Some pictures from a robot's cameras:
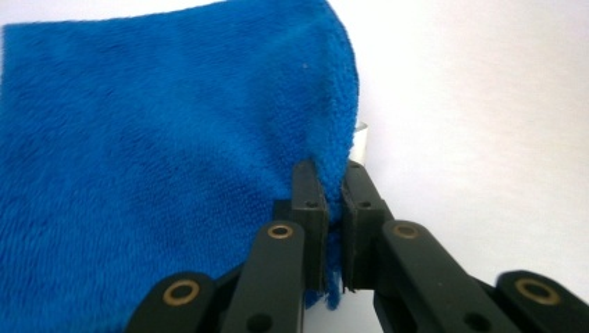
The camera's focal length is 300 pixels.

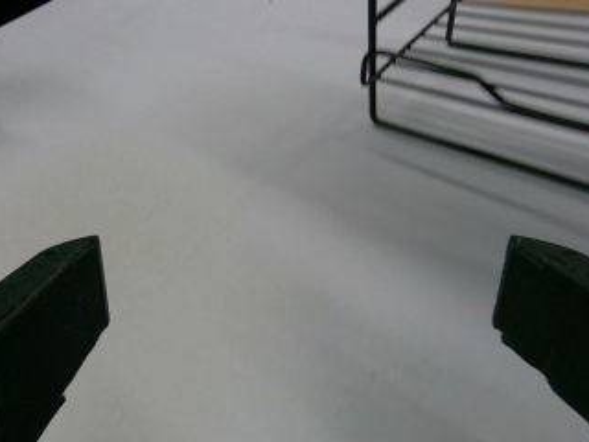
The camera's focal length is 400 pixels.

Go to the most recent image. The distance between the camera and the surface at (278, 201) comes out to 0.229 m.
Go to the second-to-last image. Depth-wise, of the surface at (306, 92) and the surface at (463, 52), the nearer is the surface at (306, 92).
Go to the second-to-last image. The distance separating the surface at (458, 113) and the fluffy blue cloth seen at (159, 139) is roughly 0.161 m.
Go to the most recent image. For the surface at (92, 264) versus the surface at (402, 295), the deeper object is the surface at (402, 295).
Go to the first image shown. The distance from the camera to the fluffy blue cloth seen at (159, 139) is 0.140 m.
